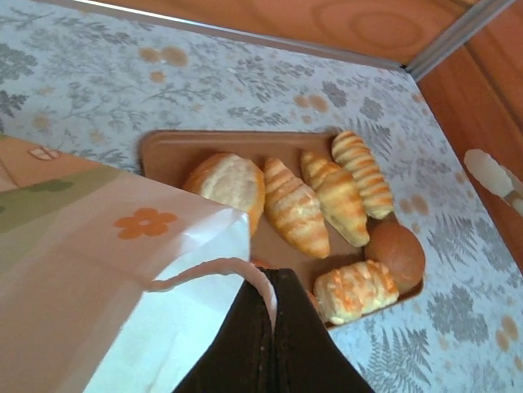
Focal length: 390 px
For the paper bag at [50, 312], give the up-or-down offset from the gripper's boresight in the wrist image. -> That's 1.0 in down, gripper frame.
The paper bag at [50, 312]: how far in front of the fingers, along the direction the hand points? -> 0.5 in along the approach axis.
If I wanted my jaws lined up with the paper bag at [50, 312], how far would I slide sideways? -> Around 2.6 in to the left.
